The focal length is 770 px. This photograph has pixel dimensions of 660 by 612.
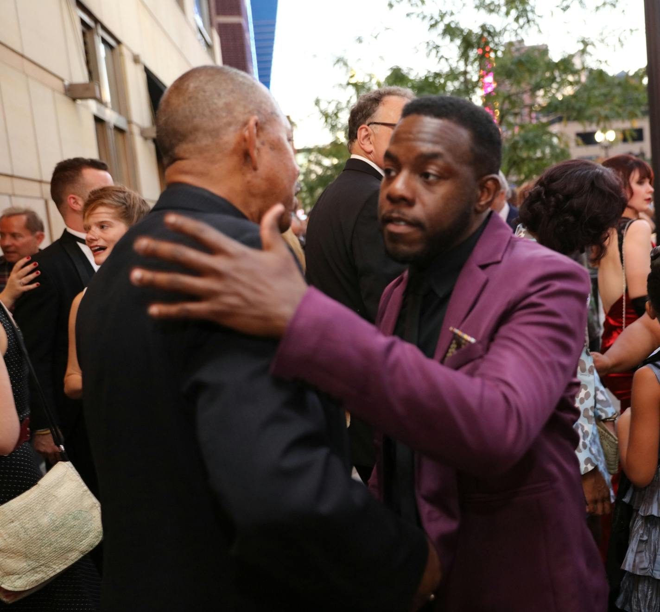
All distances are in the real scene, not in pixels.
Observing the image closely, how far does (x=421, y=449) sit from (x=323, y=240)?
94.2 inches

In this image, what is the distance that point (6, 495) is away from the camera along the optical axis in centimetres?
292

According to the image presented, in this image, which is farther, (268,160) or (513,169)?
(513,169)

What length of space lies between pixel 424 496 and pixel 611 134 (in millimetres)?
22412

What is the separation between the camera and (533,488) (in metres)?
1.84

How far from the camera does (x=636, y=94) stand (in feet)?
52.0

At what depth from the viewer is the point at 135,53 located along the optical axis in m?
13.1

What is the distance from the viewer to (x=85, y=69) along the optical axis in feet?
32.1

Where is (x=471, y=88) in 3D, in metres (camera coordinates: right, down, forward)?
(2.75, -4.22, 14.95)

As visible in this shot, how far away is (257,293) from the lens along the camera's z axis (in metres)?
1.39

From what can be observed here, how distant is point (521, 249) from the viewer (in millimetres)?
1939

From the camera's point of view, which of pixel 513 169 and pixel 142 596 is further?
pixel 513 169

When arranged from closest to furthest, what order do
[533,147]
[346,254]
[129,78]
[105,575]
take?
[105,575]
[346,254]
[129,78]
[533,147]

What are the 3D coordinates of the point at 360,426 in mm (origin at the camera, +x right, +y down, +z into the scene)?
(142, 555, 3547)

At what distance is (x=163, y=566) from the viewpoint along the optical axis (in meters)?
1.62

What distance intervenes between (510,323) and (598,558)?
72 cm

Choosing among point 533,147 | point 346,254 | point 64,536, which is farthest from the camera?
point 533,147

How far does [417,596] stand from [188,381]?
26.3 inches

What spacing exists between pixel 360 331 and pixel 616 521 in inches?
84.9

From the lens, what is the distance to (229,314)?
138 centimetres

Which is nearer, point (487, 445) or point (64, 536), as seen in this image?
point (487, 445)

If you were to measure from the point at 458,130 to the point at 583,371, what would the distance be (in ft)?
4.93

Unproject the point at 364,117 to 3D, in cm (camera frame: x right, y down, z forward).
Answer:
(19, -100, 408)
